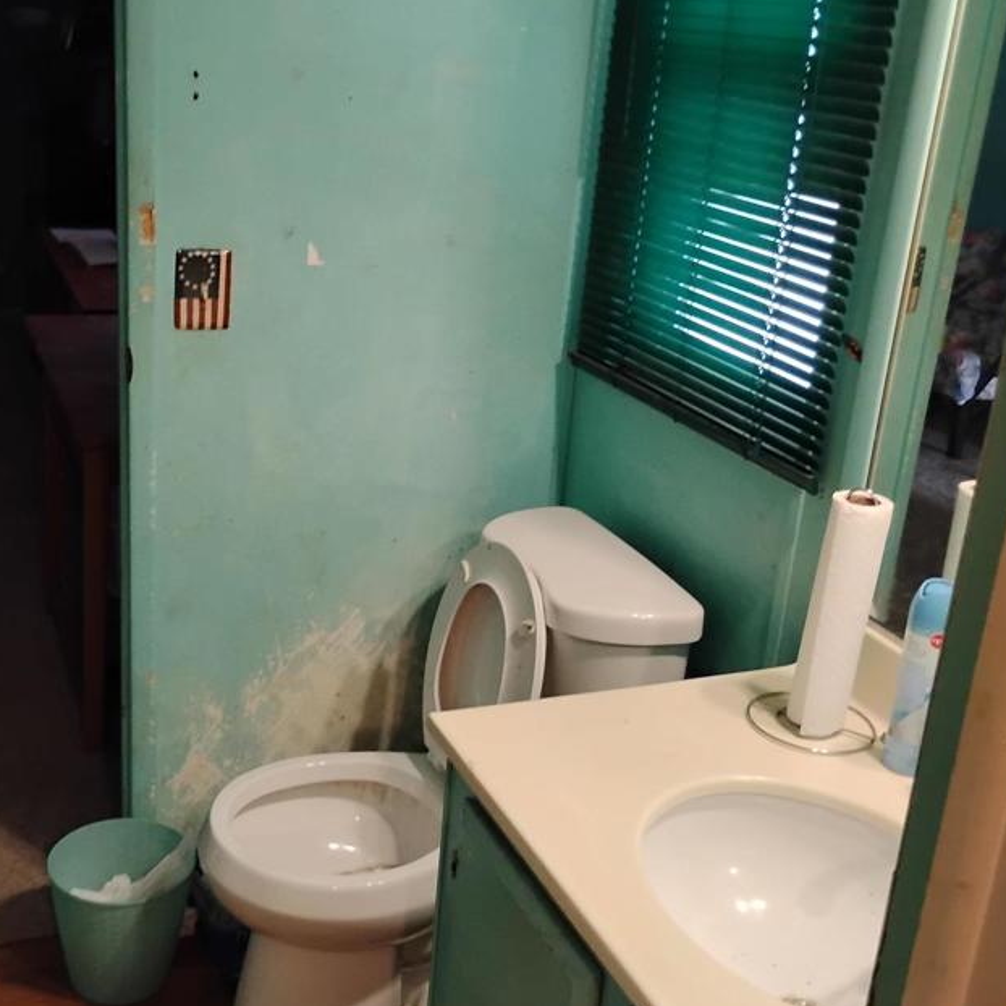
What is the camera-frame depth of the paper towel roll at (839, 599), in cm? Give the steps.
Edge pixels: (865, 491), (810, 738)
True size across the view ~ 28.9 cm
Size in the image = sqrt((865 - 810)**2 + (738 - 491)**2) = 253 px
Focal length ~ 1340 px
Depth = focal length * true size / size in the image = 1340 * 28.9 / 253 = 153.1 cm
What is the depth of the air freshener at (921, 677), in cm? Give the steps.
Edge pixels: (936, 577), (894, 772)
True size across the view ~ 21.9 cm
Size in the image = sqrt((936 - 894)**2 + (772 - 577)**2) = 199 px
Depth = focal length * true size / size in the image = 1340 * 21.9 / 199 = 147.5 cm
